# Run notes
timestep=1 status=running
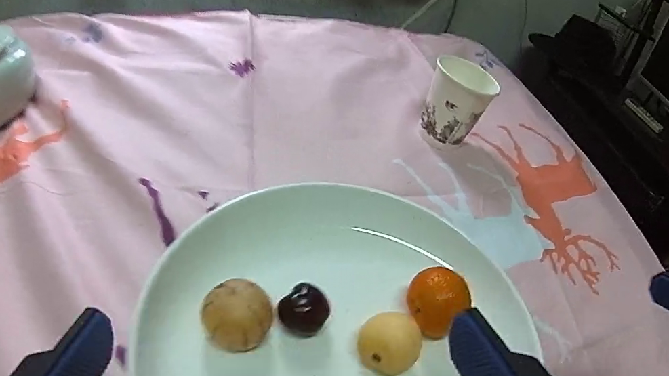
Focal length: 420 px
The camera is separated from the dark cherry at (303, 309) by 23.8 cm.
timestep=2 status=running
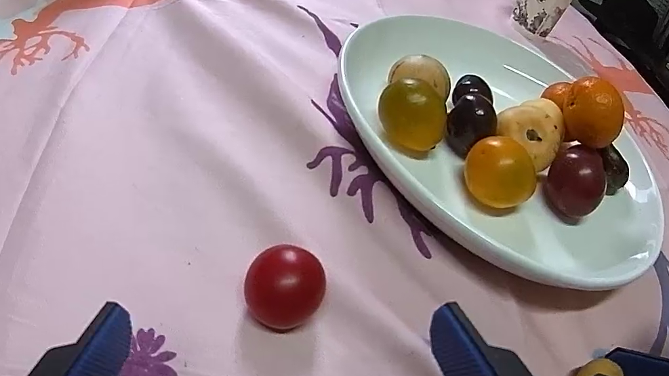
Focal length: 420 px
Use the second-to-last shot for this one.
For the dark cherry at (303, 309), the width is 3.1 cm.
